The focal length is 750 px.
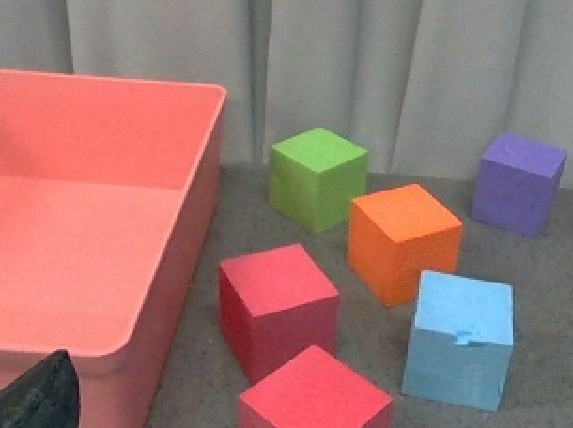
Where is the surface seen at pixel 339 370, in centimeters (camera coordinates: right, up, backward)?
(2.9, -8.7, -41.1)

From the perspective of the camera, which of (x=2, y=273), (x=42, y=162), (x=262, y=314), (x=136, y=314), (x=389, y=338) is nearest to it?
(x=136, y=314)

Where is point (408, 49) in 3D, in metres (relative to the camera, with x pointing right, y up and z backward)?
(0.111, 0.148, -0.680)

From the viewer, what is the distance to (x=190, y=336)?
520 mm

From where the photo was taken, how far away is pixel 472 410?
0.467m

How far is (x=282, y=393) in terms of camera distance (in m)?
0.397

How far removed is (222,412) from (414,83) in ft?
1.170

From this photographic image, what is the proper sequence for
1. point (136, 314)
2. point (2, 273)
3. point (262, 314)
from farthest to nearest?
point (2, 273)
point (262, 314)
point (136, 314)

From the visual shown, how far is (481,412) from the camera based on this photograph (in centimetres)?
46.6

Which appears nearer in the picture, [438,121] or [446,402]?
[446,402]

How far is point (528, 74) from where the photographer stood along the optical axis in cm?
67.3

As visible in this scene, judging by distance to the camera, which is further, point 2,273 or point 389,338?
point 2,273

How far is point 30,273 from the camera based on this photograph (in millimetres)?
572

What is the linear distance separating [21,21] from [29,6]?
0.053 ft

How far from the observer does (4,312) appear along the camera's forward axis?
53.2cm

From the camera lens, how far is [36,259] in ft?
1.923

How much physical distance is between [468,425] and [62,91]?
16.73 inches

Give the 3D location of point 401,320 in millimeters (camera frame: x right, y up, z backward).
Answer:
(84, -78, -541)

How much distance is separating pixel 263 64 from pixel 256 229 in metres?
0.167

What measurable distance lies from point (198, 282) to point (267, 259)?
96 millimetres

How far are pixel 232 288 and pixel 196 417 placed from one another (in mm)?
82

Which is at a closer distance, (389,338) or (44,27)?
(389,338)

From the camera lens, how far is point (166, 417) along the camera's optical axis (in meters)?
0.454
